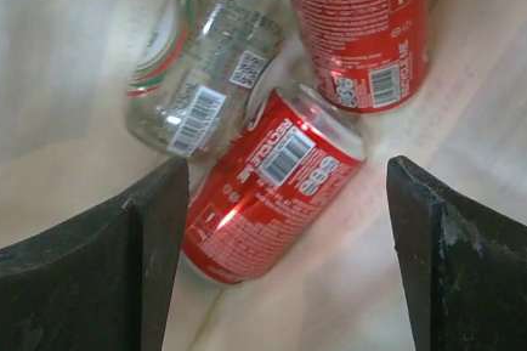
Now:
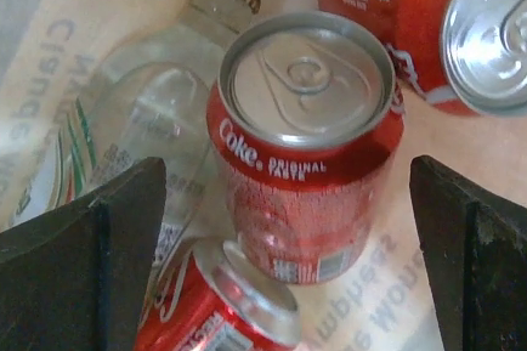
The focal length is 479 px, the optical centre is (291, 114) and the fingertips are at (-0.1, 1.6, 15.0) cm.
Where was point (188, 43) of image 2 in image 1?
out of view
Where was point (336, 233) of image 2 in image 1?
[378, 39]
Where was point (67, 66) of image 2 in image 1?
out of view
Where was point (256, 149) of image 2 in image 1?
out of view
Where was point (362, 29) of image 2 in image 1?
out of view
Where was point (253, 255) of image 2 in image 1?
[321, 82]
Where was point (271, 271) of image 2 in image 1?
[336, 96]
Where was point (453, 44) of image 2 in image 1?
out of view
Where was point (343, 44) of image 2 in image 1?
out of view
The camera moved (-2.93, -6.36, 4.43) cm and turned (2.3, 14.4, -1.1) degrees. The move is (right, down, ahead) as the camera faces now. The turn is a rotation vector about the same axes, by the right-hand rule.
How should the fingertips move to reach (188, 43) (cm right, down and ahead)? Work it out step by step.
Match in image 1: out of view, so can't triangulate
Depth by eye ≈ 18.7 cm
Right of the camera = (x − centre x) × depth ÷ focal length = (188 − 291) × 18.7 ÷ 479 = -4.0 cm
Down from the camera = (y − centre y) × depth ÷ focal length = (43 − 114) × 18.7 ÷ 479 = -2.8 cm
Offset = (right, down, depth) − fingertips = (-4.0, -2.8, 18.7) − (-0.1, 1.6, 15.0) = (-3.9, -4.4, 3.7) cm
If I closed now, would that point be between the fingertips? no
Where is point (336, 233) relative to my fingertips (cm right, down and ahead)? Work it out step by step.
Match in image 1: (378, 39)
Lens distortion: small
Corrected for the turn = (378, 39) rotated by (-2.3, -14.4, 1.1) degrees = (258, 60)
Parallax in y = 60 − 233 = -173 px
Pixels from centre = 60 − 114 = -54 px
Depth = (focal length × move down − pixels from centre × move ahead) ÷ parallax = (479 × (-6.36) − (-54) × 4.43) ÷ (-173) = (-3046.44 − (-239.22)) ÷ (-173) = -2807.22 ÷ (-173) = 16.2 cm
Right of the camera = (x − centre x) × depth ÷ focal length = (336 − 291) × 16.2 ÷ 479 = 1.5 cm
Down from the camera = (y − centre y) × depth ÷ focal length = (233 − 114) × 16.2 ÷ 479 = 4.0 cm
Offset = (right, down, depth) − fingertips = (1.5, 4.0, 16.2) − (-0.1, 1.6, 15.0) = (1.6, 2.4, 1.2) cm
If I closed now, would that point be between the fingertips? no
